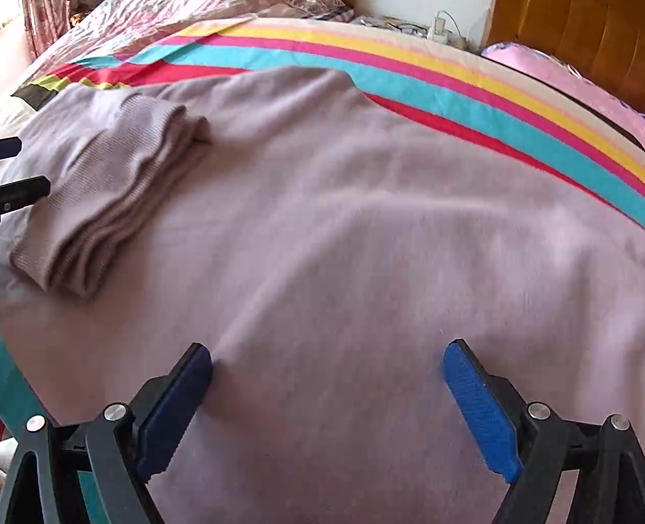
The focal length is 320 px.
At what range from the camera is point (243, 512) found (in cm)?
8.6

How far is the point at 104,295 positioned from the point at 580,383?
0.23 m

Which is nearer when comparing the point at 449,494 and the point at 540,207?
the point at 449,494

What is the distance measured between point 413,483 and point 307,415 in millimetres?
49

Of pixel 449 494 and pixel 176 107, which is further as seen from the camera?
pixel 176 107

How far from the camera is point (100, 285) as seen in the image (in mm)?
137

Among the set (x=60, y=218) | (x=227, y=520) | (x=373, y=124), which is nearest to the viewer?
(x=227, y=520)

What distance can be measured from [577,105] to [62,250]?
567mm

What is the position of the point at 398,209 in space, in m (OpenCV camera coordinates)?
(0.039, -0.027, 0.159)

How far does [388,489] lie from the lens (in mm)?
92

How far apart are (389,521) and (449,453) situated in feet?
0.11

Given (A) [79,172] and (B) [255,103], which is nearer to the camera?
(A) [79,172]

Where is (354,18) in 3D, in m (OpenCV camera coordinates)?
(0.138, -1.107, 1.128)

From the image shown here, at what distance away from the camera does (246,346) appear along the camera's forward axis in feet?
0.40

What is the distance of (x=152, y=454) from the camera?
0.201ft

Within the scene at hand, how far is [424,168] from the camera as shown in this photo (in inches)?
7.15

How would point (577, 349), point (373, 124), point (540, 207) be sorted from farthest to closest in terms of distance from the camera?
point (373, 124), point (540, 207), point (577, 349)

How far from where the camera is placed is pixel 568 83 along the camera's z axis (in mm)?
663

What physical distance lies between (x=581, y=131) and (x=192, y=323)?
418 millimetres

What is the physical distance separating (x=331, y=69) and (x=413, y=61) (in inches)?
5.73

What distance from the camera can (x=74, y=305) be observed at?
0.13 m

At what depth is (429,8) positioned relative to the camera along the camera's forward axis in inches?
41.13

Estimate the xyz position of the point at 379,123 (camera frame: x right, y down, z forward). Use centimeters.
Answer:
(3.9, -9.5, 20.1)
